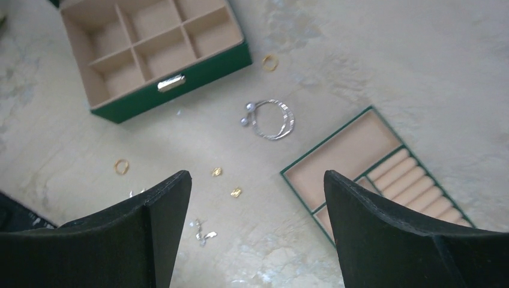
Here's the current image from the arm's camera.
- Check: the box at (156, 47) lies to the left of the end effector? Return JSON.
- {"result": true}
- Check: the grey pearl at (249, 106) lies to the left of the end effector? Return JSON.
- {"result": true}
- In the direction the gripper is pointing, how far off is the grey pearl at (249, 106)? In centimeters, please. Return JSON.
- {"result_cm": 20.6}
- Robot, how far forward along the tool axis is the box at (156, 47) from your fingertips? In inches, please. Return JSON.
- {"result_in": 11.3}
